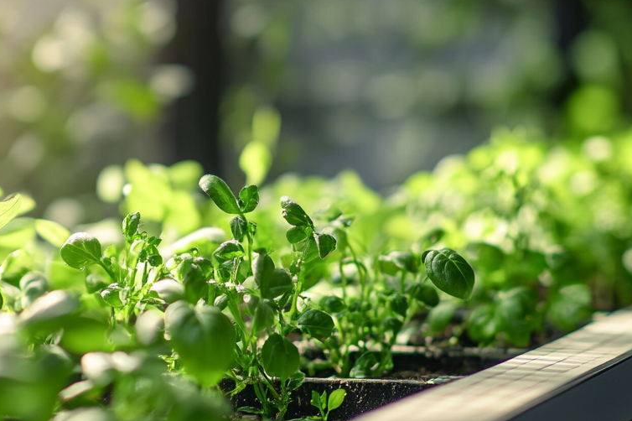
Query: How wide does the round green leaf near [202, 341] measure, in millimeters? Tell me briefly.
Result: The round green leaf near [202, 341] is roughly 21 millimeters across.
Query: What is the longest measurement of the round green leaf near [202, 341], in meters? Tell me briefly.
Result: The length of the round green leaf near [202, 341] is about 0.029 meters.
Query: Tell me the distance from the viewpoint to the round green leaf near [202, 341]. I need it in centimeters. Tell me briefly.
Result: The round green leaf near [202, 341] appears at a camera distance of 30.8 centimeters.
